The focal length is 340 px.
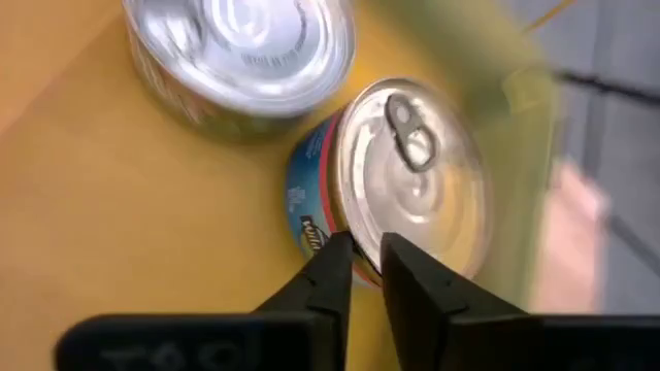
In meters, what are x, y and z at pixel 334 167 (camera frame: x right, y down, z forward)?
(0.001, -0.008, 0.125)

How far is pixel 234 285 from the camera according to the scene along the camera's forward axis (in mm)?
138

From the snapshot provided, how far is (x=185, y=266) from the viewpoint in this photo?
0.427ft

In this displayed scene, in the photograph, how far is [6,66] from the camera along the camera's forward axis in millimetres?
115

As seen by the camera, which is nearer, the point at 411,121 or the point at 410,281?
the point at 410,281

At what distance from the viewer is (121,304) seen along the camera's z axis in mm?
118

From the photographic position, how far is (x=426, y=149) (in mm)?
149

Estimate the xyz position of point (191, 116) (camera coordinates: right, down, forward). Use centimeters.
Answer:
(-6.0, -3.0, 14.1)

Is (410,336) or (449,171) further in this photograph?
(449,171)

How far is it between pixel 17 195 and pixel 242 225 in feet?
0.249

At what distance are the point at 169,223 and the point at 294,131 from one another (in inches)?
2.81

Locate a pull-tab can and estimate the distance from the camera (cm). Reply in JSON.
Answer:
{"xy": [408, 171], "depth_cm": 14.3}

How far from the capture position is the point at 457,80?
0.232 m

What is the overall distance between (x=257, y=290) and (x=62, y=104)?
102 millimetres

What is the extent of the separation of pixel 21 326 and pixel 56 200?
0.041 meters

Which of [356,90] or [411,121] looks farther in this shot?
[356,90]

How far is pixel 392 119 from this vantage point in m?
0.142

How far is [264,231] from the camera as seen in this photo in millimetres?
149
